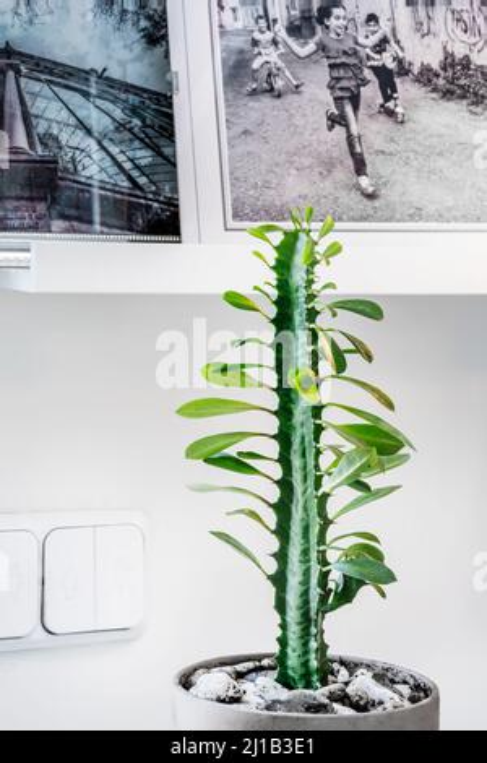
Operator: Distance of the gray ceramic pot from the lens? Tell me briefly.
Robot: It's about 0.900 m away.
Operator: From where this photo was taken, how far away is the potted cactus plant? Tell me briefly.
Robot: It's roughly 0.941 m from the lens.
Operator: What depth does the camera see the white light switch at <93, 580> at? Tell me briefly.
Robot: About 1.078 m.
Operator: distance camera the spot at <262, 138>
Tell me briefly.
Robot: It's roughly 1.004 m from the lens.
